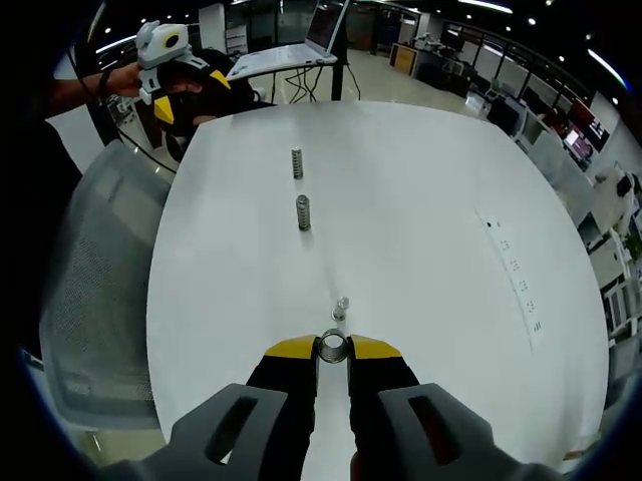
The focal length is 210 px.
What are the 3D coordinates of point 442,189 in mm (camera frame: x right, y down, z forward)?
(212, -103, 348)

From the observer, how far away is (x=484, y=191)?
362mm

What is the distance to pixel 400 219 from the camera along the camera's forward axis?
30.5 centimetres

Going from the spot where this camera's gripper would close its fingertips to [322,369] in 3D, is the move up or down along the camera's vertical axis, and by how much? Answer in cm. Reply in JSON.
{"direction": "down", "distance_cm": 7.1}

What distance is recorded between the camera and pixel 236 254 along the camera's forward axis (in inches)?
10.35

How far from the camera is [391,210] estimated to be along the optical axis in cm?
31.2

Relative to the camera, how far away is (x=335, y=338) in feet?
0.409

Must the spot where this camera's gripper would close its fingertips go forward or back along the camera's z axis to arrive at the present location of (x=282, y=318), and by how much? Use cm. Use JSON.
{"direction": "forward", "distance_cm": 10.1}

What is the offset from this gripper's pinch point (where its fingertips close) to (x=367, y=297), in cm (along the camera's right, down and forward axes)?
(4.1, 0.0, 11.8)

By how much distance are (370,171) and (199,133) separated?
45.3 centimetres

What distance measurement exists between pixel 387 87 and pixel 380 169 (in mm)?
3494

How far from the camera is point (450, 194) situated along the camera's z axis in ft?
1.129

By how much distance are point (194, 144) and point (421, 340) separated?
596mm

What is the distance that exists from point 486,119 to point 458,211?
14.194ft

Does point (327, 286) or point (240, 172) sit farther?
point (240, 172)

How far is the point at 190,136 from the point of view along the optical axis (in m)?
0.765

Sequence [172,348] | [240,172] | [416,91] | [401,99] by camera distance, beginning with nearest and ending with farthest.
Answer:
[172,348] → [240,172] → [401,99] → [416,91]

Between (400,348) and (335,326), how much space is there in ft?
0.264

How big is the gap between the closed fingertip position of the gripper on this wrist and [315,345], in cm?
2.6

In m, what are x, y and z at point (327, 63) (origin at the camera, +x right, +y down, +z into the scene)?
(-0.004, -0.416, 0.355)

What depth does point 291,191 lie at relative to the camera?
0.321 metres

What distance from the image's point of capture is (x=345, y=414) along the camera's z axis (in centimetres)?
17.3

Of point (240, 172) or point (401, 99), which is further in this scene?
point (401, 99)

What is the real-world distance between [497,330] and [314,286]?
0.273 meters

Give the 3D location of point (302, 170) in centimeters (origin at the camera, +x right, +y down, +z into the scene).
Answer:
(-4.3, -11.9, 32.5)

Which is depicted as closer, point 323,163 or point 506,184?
point 323,163

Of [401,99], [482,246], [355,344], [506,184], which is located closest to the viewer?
[355,344]
